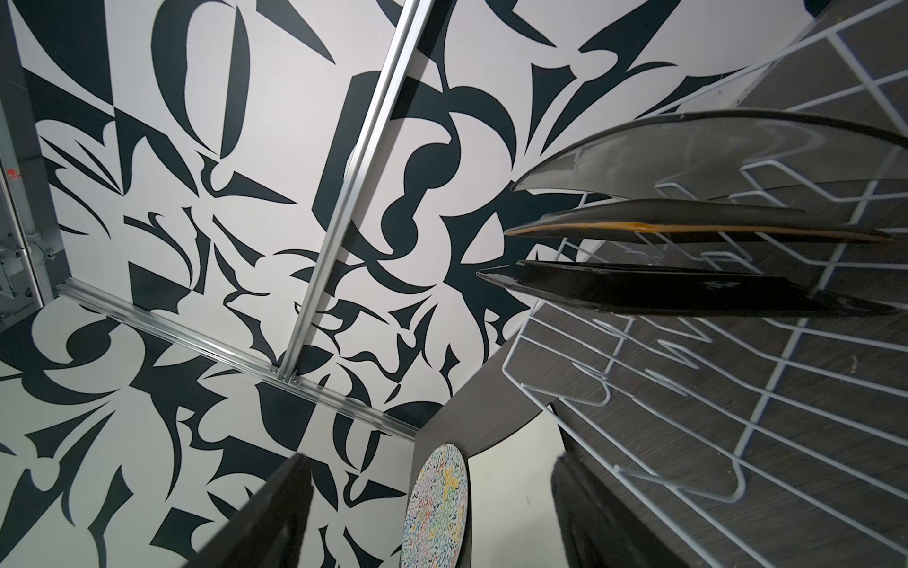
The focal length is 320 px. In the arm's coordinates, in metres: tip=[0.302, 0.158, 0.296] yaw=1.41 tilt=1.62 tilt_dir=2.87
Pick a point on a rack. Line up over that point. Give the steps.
Rack: at (712, 384)
Where the gripper would land: (550, 519)
Error right in the image ≈ 0.034 m
Error up in the image ≈ 0.172 m
Image right, in the arm's axes = (cos(yaw), sin(yaw)) = (cos(1.41), sin(1.41)) = (0.160, 0.987)
Image up, in the arm's axes = (-sin(yaw), cos(yaw)) = (-0.987, 0.160)
Move = error right × image right + error up × image up = 0.034 × (0.160, 0.987) + 0.172 × (-0.987, 0.160) = (-0.164, 0.061) m
New position = tip + move = (0.302, 0.158) + (-0.164, 0.061) = (0.138, 0.219) m
Distance to move = √((-0.164)² + 0.061²) = 0.175 m
Lined up already (within 0.02 m)? 0.175 ≥ 0.02, so no
